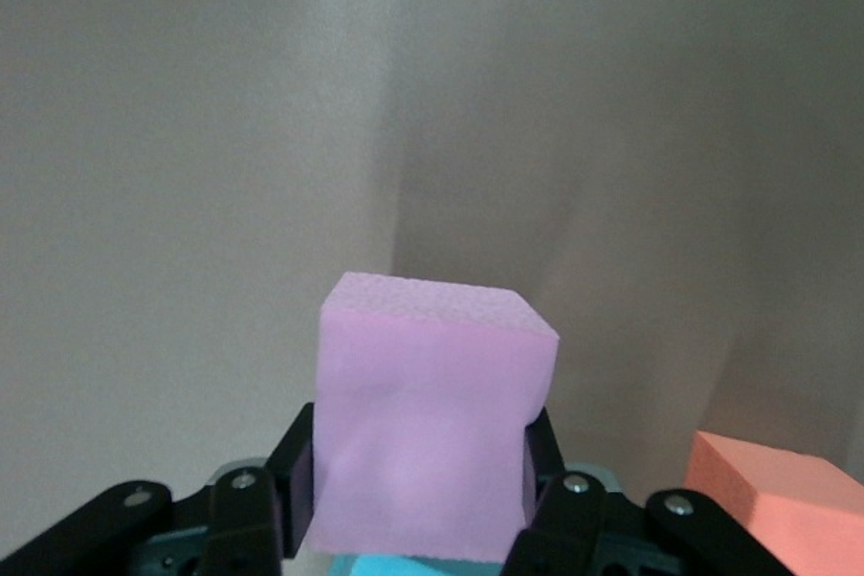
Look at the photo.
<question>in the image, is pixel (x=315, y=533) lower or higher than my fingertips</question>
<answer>Lower.</answer>
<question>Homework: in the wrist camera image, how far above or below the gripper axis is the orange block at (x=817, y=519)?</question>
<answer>Down: 4.2 cm.</answer>
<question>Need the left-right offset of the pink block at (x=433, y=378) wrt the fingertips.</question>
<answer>Right: 0.4 cm.</answer>
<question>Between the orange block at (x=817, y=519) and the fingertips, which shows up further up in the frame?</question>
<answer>The fingertips.</answer>
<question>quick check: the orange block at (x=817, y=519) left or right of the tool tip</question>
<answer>Right.</answer>
